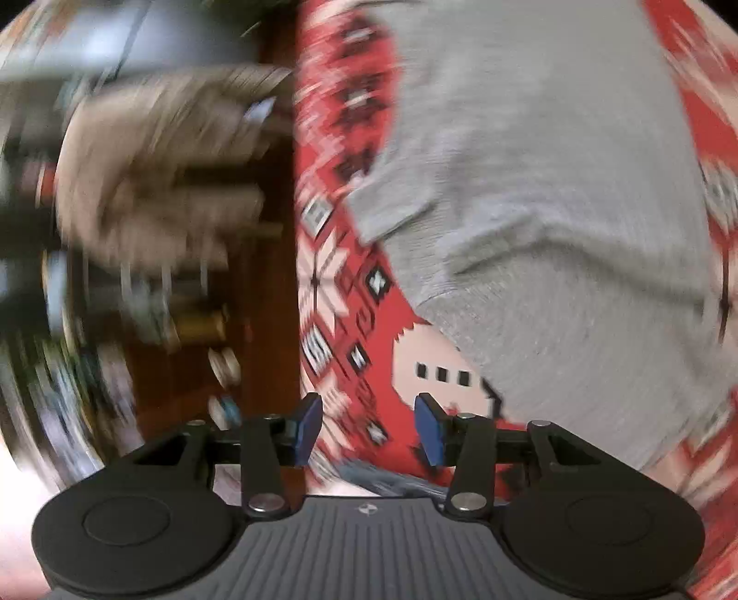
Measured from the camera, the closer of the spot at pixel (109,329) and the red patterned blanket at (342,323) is the red patterned blanket at (342,323).
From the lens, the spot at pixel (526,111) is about 6.7 in away.
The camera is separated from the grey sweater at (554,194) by 6.8 in.
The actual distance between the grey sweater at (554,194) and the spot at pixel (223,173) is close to 41.1 in.
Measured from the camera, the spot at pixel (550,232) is 7.0 in away.
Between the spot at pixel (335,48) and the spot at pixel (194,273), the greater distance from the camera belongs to the spot at pixel (194,273).
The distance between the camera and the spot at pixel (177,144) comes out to 25.4 in.
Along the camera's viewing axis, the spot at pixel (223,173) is 37.4 in out.
